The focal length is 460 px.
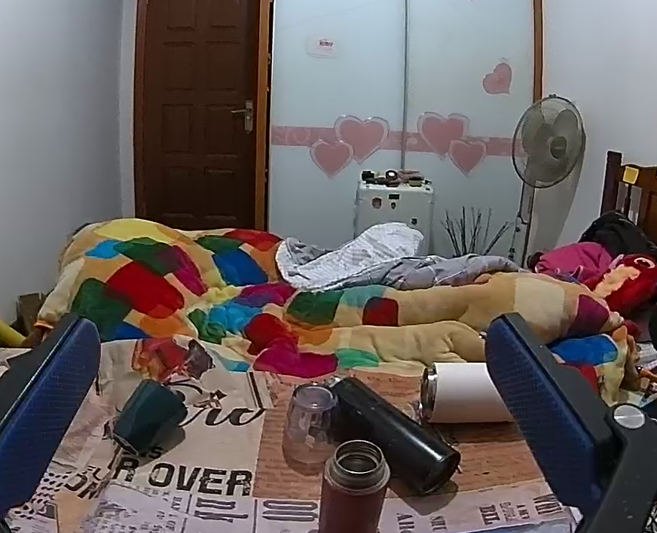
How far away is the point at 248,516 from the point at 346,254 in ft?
3.230

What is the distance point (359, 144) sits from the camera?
2.380m

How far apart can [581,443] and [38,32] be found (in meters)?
2.311

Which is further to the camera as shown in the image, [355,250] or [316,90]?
[316,90]

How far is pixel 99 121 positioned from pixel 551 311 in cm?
261.8

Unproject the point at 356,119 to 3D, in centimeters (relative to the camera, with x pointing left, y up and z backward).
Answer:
(-15.4, 76.4, -233.8)

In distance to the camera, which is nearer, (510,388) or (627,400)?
(510,388)

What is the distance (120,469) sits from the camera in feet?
1.624

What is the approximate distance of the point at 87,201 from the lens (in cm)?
241.4

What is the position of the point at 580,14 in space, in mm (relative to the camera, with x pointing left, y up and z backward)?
(-1287, 1171, -1798)

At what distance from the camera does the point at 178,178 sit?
2999 mm

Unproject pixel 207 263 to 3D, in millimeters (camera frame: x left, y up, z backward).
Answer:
(325, 5, -1228)

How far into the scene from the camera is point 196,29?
2.670 meters

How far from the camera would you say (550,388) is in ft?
0.308

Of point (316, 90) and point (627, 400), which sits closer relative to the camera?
point (627, 400)

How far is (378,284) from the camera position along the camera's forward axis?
114.7cm

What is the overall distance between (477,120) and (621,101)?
883 mm

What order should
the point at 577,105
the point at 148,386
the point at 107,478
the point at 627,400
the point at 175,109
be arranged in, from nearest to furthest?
the point at 107,478 → the point at 148,386 → the point at 627,400 → the point at 577,105 → the point at 175,109

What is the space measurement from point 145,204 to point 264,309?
2327 millimetres

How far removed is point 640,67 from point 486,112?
3.278ft

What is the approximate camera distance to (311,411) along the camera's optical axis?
52.6cm

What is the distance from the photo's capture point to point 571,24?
189.0 centimetres

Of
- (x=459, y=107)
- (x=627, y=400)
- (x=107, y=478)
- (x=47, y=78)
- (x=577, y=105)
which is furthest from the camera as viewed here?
(x=459, y=107)
